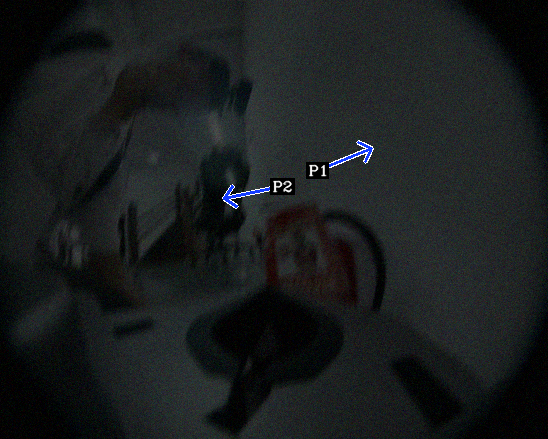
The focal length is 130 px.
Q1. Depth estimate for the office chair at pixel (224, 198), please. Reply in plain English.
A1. The office chair at pixel (224, 198) is at a depth of 44.0 inches.

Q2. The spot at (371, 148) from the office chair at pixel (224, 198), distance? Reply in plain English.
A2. Measured point to point, the spot at (371, 148) and the office chair at pixel (224, 198) are 44.8 inches apart.

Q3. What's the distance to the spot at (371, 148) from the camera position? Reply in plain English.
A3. In camera coordinates, the spot at (371, 148) has a depth of 5.3 inches.

